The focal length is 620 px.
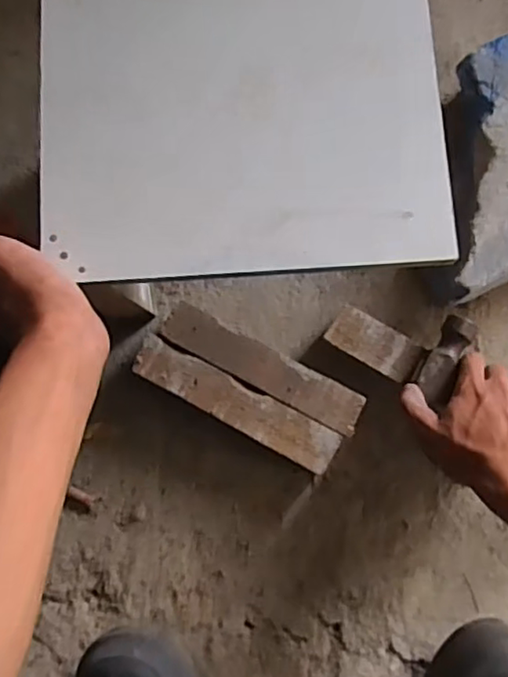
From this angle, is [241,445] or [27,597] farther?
[241,445]

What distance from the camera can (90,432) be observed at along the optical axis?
59.7cm

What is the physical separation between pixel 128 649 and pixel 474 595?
303 millimetres

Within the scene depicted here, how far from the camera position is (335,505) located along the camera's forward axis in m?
0.589

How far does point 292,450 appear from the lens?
55.8 centimetres

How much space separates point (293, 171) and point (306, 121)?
0.038m

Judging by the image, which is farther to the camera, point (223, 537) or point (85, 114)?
point (223, 537)

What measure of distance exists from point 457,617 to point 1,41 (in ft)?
2.428

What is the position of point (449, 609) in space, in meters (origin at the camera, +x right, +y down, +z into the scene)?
(0.177, 0.243, 0.570)

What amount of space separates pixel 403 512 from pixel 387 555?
41mm

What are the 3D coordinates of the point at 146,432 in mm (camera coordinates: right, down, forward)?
(-101, 88, 600)

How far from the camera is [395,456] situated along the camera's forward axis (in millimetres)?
587

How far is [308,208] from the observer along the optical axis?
41.8 cm

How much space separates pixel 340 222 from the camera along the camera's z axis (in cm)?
41.3

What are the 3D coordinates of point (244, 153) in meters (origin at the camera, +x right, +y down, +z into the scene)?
(-0.007, -0.129, 0.427)

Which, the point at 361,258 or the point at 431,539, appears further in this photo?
the point at 431,539

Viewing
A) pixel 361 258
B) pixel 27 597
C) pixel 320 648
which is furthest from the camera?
pixel 320 648

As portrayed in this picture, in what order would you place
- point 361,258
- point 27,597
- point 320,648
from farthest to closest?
point 320,648 > point 361,258 > point 27,597

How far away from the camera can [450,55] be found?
652mm

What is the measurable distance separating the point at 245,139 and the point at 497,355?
0.336 m

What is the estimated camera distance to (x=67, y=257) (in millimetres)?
409

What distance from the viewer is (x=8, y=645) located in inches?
11.13

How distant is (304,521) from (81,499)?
207 millimetres
